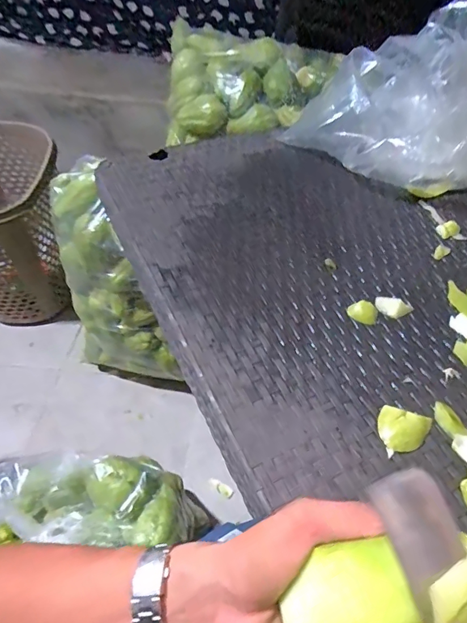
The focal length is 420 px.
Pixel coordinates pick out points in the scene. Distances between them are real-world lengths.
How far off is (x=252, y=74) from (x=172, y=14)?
519 millimetres

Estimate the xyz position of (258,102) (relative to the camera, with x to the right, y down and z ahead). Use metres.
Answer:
(0.074, -0.504, 1.095)

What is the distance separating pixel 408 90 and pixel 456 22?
0.10m

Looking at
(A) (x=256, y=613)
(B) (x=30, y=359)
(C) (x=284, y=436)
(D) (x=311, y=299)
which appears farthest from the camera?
(B) (x=30, y=359)

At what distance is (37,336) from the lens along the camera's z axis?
1.28 meters

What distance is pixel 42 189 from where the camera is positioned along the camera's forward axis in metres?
1.12

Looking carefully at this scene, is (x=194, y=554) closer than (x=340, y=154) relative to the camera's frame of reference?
Yes

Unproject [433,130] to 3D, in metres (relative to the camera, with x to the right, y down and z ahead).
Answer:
(0.272, -0.239, 0.560)

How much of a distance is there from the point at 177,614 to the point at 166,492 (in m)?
0.36

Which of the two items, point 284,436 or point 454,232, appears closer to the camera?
point 284,436

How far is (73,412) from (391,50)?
106.6 centimetres

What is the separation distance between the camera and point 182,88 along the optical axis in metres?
1.09

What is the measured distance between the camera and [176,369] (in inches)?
42.11

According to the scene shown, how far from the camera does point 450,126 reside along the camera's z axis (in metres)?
0.55

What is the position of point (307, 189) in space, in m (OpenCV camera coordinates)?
(0.113, -0.173, 0.628)

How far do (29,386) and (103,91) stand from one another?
83.9cm

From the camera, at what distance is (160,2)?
137.8 centimetres

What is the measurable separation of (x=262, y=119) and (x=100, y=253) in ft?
1.75

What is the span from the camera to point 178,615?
240 millimetres

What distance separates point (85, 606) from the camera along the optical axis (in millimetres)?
267

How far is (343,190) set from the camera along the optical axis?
622 mm

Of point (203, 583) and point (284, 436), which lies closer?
point (203, 583)

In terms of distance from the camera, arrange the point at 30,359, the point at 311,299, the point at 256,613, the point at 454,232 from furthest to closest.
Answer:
1. the point at 30,359
2. the point at 454,232
3. the point at 311,299
4. the point at 256,613
